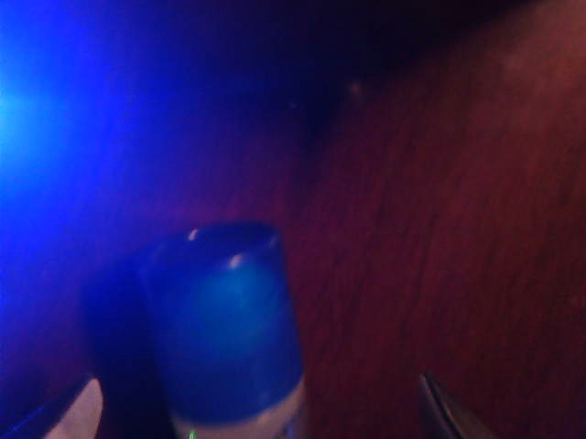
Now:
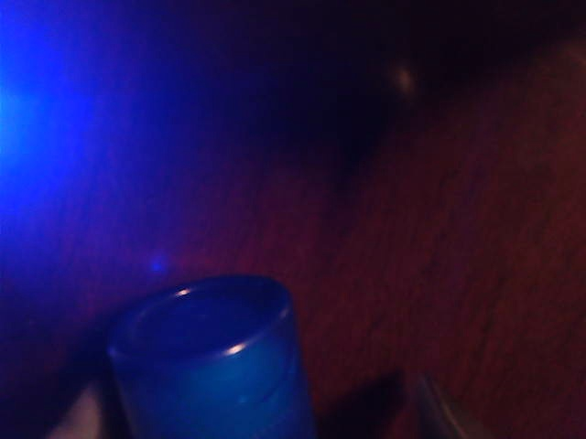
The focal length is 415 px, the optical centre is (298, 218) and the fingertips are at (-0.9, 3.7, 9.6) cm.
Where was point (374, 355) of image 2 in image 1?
[337, 287]
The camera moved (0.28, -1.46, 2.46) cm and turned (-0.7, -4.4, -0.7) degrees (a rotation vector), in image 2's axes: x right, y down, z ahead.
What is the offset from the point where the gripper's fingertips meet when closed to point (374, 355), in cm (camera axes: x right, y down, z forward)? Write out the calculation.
In image 1: (337, 287)
Lens distortion: small
Without the rotation = (337, 287) rotated by (0.7, 4.4, 0.7) degrees = (369, 283)
Parallax in y = 283 - 355 = -72 px
Pixels from centre = 283 - 218 = 65 px
Depth = (focal length · move down - pixels from centre · move ahead) / parallax = (415 · (-1.46) - 65 · 2.46) / (-72) = (-605.9 - 159.9) / (-72) = -765.8 / (-72) = 10.6 cm
Right of the camera = (x - centre x) · depth / focal length = (374 - 298) · 10.6 / 415 = 1.9 cm
Down from the camera = (y - centre y) · depth / focal length = (355 - 218) · 10.6 / 415 = 3.5 cm
Offset = (right, down, depth) - fingertips = (1.9, 3.5, 10.6) - (-0.9, 3.7, 9.6) = (2.8, -0.2, 1.0) cm
Between the fingers? maybe
